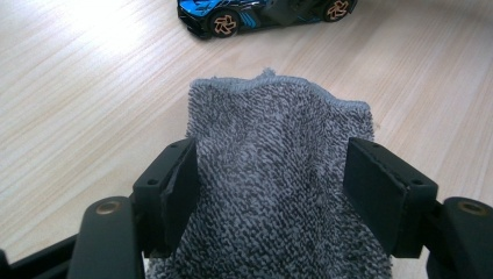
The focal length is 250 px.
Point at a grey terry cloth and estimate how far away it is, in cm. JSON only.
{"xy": [276, 228], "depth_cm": 8.9}
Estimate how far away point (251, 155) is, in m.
0.101
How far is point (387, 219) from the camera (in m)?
0.071
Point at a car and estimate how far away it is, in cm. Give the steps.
Location: (218, 19)
Edges: (180, 19), (340, 19)
Size in the image = 340 - 180 = 160 px
True size ≈ 12.7 cm
Depth = focal length * true size / size in the image = 250 * 12.7 / 160 = 19.8 cm
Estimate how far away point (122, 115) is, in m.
0.164
